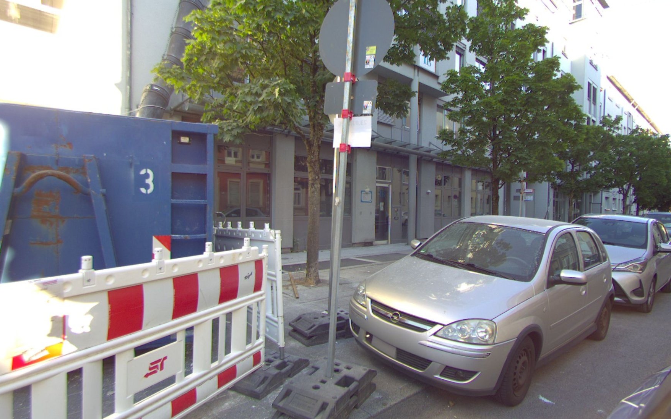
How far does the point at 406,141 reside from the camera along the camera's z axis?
530 inches

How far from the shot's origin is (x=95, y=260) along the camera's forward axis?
302 cm

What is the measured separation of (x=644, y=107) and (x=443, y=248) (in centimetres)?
6415

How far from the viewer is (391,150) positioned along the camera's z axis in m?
14.4

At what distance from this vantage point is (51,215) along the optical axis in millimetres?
2880

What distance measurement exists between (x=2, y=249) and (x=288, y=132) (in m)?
8.81

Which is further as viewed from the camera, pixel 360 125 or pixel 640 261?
pixel 640 261

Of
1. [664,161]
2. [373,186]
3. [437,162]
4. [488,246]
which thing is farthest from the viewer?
[664,161]

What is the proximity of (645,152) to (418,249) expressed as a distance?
90.2ft

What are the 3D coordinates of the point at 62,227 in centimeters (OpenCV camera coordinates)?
(-212, 14, 291)

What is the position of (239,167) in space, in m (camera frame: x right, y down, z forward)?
(-2.61, -1.12, 10.38)

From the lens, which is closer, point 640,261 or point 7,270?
point 7,270

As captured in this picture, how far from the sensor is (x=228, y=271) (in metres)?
7.65

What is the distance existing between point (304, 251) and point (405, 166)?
6.22 m

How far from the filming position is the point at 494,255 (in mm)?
3923

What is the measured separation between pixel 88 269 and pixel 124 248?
11.6 inches

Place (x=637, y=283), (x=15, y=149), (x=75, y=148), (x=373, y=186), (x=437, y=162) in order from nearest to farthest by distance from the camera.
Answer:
(x=15, y=149), (x=75, y=148), (x=637, y=283), (x=373, y=186), (x=437, y=162)

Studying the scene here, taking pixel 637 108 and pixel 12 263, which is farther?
pixel 637 108

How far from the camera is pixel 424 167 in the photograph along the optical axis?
53.3 ft

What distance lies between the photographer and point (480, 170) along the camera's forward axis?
20.1 meters

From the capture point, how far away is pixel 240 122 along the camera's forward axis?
5724 millimetres

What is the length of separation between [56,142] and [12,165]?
352mm

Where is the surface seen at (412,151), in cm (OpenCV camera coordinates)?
(281, -203, 1385)
